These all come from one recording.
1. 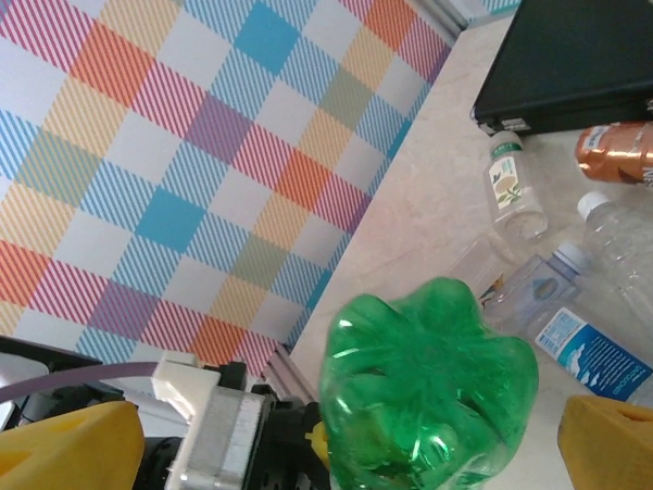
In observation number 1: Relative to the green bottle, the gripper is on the left.
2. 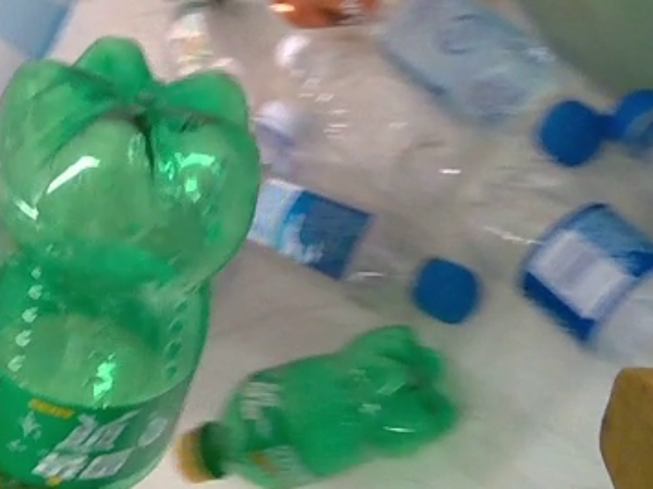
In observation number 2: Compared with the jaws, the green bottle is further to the left in the image.
